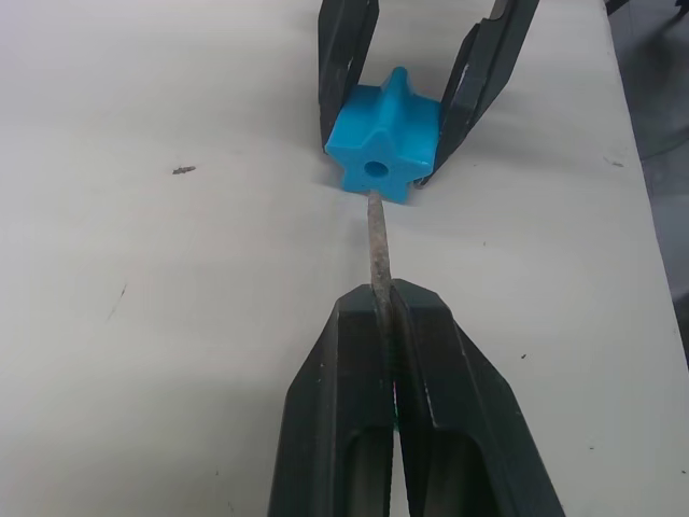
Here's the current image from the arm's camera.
Between pixel (373, 137) and pixel (256, 168), what's closest to the camera?
Answer: pixel (373, 137)
Pixel (373, 137) to pixel (390, 487), how far in inches?
Answer: 3.7 inches
How far is pixel (389, 115) from me, looking through this camera in inches?
Answer: 5.0 inches
Check whether the distance from the camera to pixel (390, 487) is below 5 inches. Answer yes or no.
Answer: yes
How far from the camera would you say pixel (163, 357) is in inches?
Answer: 4.4 inches
From the camera, how far is pixel (279, 447) in inches?
Answer: 2.3 inches
What distance is pixel (350, 324) from the camera at in inches?
Answer: 2.9 inches
